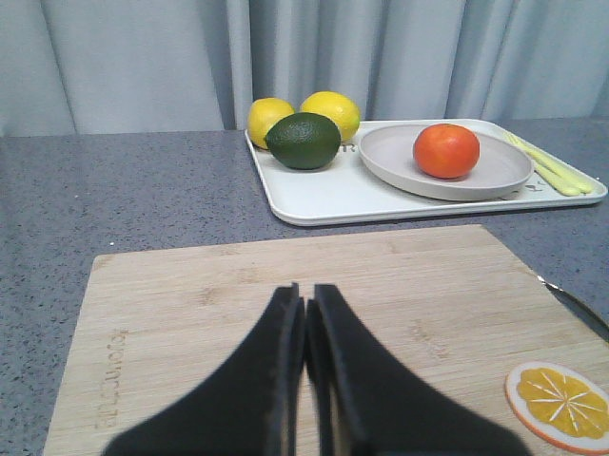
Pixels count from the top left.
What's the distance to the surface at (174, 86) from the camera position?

approx. 61.9cm

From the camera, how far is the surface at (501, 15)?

approx. 69.6cm

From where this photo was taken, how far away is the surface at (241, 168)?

approx. 54.7cm

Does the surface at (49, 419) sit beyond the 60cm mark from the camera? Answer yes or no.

no

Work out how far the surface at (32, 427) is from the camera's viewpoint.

approx. 24.5cm

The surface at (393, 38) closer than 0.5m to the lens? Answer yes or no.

no

